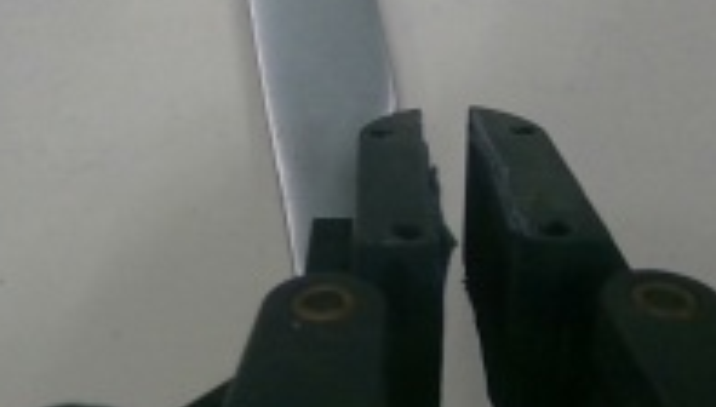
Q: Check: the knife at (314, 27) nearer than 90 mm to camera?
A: no
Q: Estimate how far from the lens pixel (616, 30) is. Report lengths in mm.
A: 137 mm
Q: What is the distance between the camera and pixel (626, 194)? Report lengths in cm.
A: 13.6 cm
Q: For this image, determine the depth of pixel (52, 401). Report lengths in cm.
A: 12.2 cm
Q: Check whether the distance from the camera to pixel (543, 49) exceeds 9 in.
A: no
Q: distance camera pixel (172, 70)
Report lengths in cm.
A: 12.7 cm
